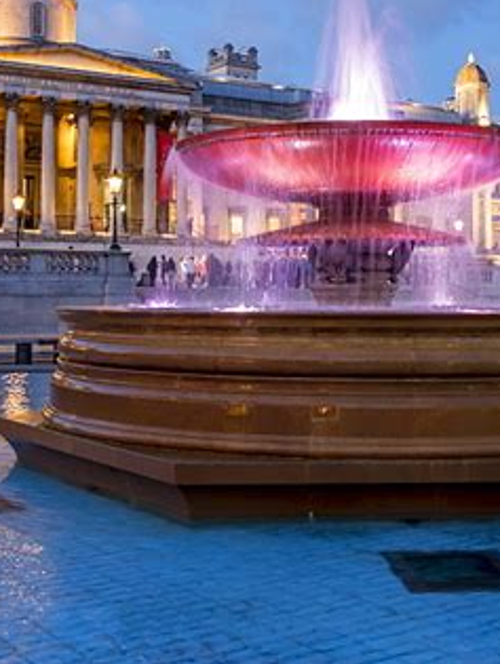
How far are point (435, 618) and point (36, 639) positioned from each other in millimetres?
2046

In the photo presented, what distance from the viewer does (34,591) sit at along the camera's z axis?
253 inches

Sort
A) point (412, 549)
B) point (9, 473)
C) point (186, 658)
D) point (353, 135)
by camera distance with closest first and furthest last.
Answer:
1. point (186, 658)
2. point (412, 549)
3. point (9, 473)
4. point (353, 135)

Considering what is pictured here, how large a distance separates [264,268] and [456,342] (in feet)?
100

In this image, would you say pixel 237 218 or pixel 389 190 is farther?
pixel 237 218

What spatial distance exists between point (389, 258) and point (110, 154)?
5354 centimetres

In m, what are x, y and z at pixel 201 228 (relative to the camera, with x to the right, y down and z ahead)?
(-3.05, -6.51, 69.31)

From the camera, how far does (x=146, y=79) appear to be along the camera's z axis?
65089 millimetres

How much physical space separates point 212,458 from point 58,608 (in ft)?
7.41

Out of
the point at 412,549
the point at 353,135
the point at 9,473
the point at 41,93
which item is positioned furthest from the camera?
the point at 41,93

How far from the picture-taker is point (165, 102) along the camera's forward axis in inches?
2589

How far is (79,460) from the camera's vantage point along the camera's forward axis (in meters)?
9.40

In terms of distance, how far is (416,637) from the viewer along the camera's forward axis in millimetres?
5592

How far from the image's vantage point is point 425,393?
8255mm

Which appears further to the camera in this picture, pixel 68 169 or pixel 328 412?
pixel 68 169

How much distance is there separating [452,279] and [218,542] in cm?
3104

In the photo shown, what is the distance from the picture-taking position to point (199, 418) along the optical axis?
8384 mm

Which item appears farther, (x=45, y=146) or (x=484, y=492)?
(x=45, y=146)

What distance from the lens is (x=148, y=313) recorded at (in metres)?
9.19

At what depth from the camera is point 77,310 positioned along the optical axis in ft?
33.4

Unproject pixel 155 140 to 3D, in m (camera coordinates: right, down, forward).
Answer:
(-5.74, -11.61, 66.34)

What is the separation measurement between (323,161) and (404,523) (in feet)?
21.1

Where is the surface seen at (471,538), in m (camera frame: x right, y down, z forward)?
(1.52, 1.42, 7.76)
